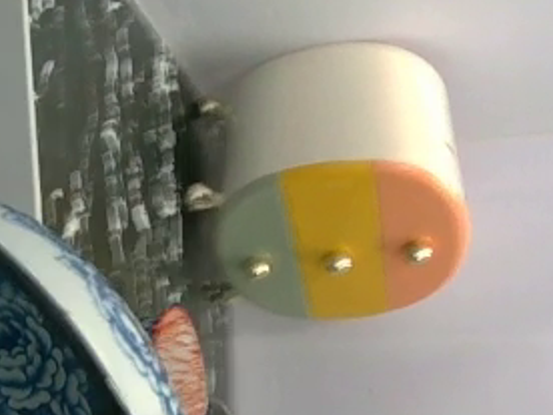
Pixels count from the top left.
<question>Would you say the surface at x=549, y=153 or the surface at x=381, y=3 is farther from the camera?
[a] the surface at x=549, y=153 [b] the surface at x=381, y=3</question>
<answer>[a]</answer>
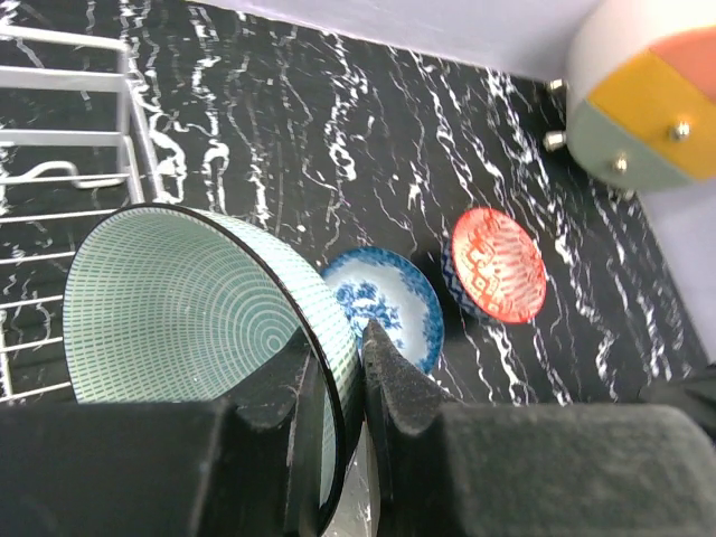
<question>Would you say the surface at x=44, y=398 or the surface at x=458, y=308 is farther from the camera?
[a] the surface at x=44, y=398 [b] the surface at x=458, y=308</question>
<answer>[b]</answer>
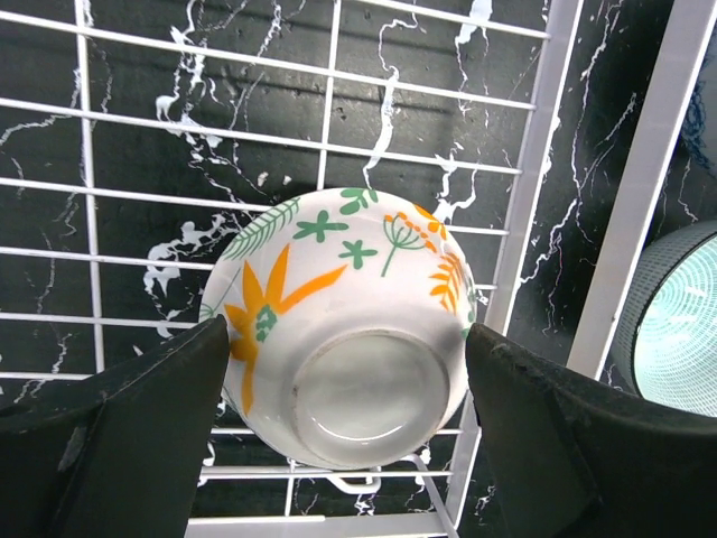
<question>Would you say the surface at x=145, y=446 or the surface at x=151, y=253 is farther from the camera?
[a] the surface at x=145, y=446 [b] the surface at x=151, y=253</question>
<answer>[b]</answer>
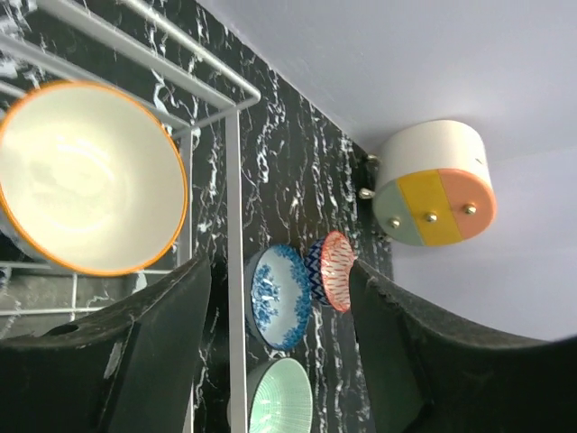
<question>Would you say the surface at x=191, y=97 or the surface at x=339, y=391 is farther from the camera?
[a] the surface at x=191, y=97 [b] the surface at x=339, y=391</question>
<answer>[b]</answer>
